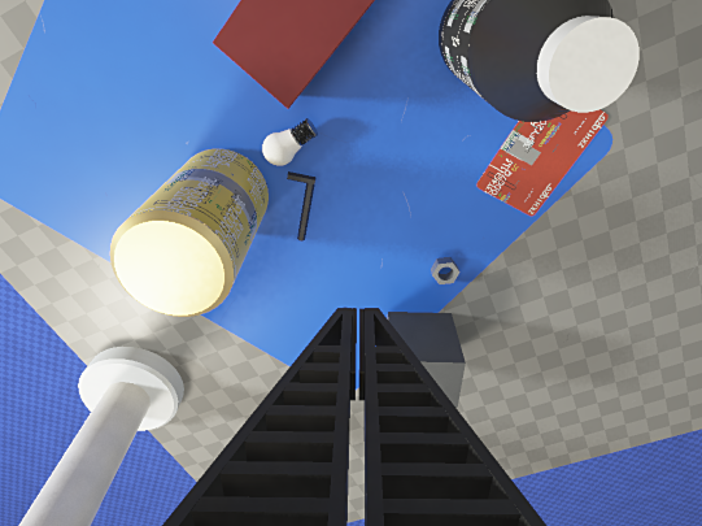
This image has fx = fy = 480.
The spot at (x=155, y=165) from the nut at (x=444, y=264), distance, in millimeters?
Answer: 231 millimeters
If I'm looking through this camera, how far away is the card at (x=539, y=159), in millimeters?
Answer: 348 millimeters
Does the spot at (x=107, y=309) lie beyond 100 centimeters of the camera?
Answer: no
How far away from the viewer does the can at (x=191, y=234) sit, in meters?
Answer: 0.248 meters
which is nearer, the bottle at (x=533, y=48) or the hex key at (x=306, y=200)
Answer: the bottle
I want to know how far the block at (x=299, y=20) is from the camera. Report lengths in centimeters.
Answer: 26.8 centimeters
